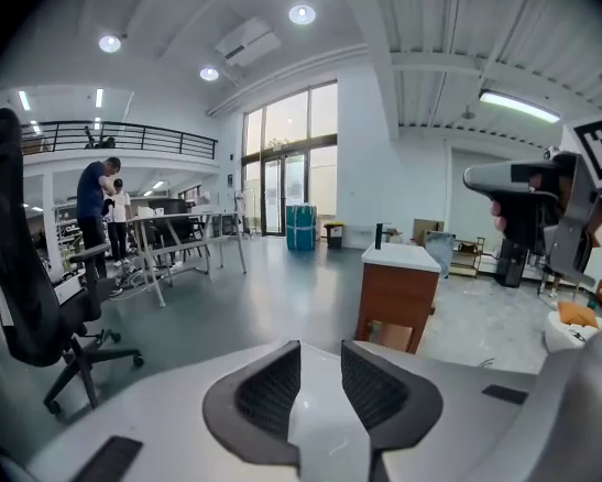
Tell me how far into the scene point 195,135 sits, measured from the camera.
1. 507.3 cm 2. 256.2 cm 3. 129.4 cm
1

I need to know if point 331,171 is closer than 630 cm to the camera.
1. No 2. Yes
2

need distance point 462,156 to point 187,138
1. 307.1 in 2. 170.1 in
1

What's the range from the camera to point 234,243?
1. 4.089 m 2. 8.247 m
1

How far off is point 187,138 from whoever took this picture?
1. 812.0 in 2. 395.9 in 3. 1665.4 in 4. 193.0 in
4

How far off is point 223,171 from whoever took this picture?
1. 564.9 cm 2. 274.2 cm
1

